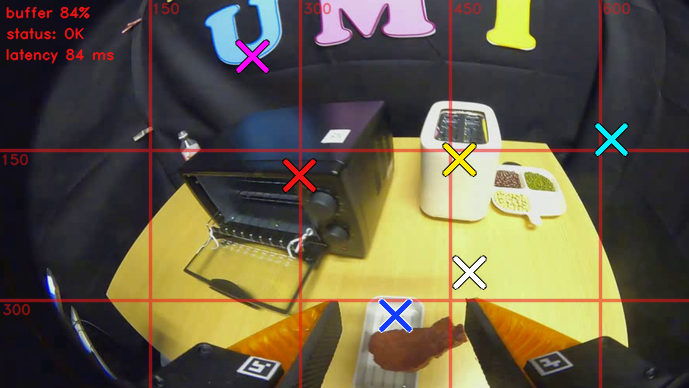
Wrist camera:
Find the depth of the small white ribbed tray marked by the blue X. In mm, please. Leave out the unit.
289
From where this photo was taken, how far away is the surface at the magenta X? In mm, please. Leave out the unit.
713
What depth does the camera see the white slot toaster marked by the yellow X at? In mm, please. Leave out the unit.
329
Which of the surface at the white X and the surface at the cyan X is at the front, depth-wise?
surface at the white X
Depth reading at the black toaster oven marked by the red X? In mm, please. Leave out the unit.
305
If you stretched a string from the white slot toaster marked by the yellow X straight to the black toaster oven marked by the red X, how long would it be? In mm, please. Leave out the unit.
216
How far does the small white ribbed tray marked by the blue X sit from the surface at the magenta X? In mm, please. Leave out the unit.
912
